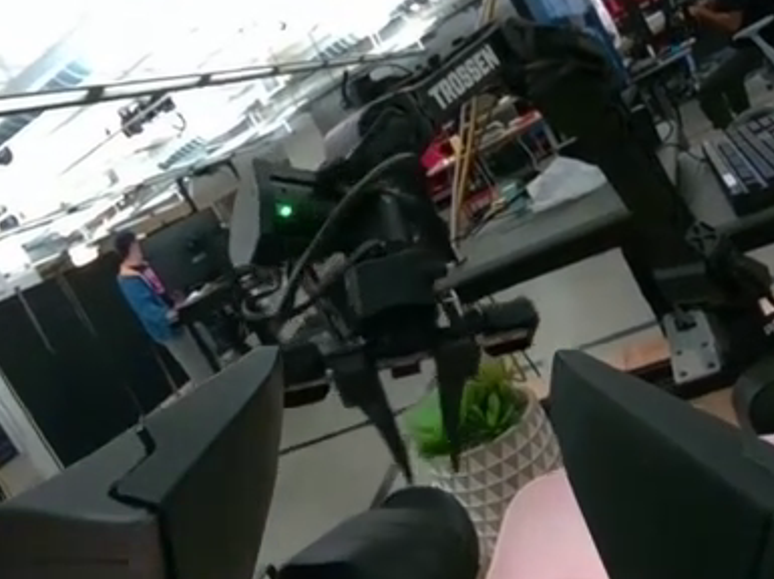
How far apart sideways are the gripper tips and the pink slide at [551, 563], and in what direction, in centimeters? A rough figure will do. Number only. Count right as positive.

9

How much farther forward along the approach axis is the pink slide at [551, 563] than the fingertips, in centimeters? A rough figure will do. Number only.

17

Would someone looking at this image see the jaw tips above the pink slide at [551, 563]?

yes

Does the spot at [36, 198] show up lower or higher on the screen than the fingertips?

higher

